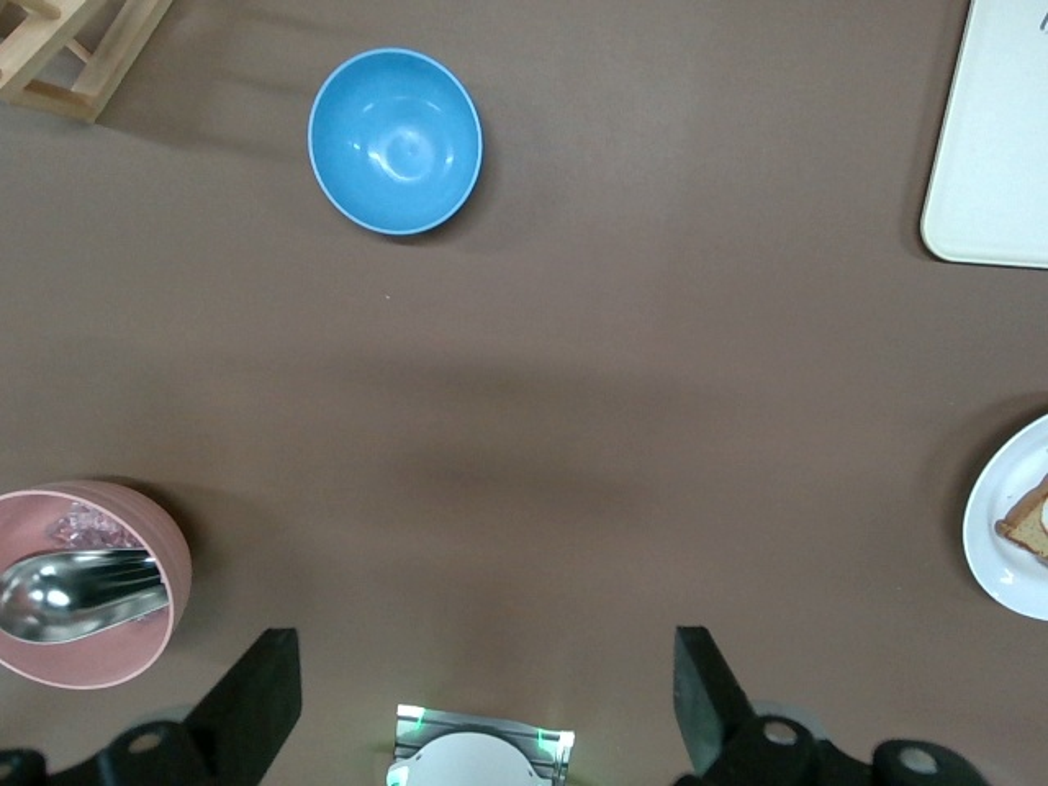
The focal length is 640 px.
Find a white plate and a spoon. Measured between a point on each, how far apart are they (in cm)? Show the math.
White plate: at (1006, 569), depth: about 60.0 cm
Spoon: at (59, 596), depth: about 57.8 cm
Difference in the image plane: about 88.8 cm
Depth difference = 60.0 - 57.8 = 2.2 cm
Total distance = sqrt(difference in the image plane^2 + depth difference^2) = sqrt(88.8^2 + 2.2^2) = 88.8 cm
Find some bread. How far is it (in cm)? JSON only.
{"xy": [1024, 528], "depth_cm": 58.1}
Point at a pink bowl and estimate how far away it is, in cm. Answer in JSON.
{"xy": [103, 659], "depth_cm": 59.7}
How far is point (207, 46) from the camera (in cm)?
51.7
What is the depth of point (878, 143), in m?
0.521
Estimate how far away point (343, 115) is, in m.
0.498
